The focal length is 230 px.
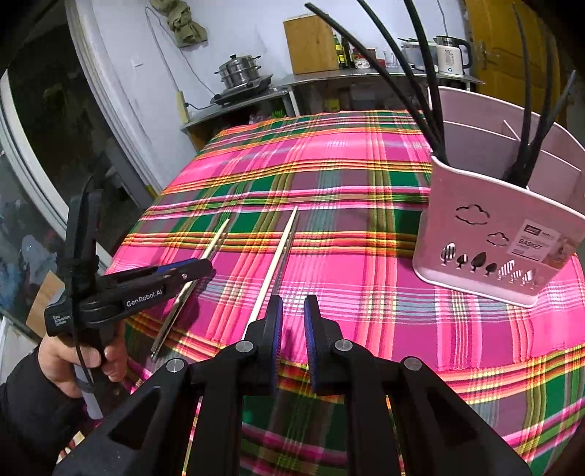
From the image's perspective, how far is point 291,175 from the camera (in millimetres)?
319

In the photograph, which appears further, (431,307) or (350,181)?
(350,181)

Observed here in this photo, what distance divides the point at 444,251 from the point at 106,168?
3258mm

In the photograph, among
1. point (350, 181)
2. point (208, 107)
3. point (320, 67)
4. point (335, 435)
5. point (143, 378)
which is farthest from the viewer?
point (208, 107)

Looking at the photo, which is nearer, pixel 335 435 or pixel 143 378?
pixel 335 435

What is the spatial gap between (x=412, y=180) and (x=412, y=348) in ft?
0.682

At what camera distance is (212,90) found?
1363mm

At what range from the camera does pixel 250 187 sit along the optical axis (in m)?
0.329

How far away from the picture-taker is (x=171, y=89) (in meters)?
1.015

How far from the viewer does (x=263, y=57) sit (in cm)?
116.0

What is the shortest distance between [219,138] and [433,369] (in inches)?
27.85

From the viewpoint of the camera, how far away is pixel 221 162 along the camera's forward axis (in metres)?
0.442

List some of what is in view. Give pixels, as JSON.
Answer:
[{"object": "pink utensil basket", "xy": [486, 234]}]

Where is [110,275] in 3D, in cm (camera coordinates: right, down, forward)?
(-18.4, 3.0, 17.4)

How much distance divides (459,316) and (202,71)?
1926 millimetres

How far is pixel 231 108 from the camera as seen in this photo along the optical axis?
107.5 cm

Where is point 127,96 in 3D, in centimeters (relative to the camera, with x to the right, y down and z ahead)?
(-88.7, -81.5, 77.3)

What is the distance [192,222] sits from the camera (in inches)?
12.67
